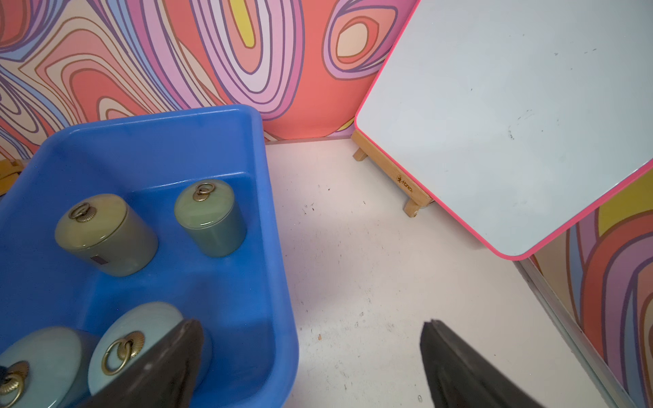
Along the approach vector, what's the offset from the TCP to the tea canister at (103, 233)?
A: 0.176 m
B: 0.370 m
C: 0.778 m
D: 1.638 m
A
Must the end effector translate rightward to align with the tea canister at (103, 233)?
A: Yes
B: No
B
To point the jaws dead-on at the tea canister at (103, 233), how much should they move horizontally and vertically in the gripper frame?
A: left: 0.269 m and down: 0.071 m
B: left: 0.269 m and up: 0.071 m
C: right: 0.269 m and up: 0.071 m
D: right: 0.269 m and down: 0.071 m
A
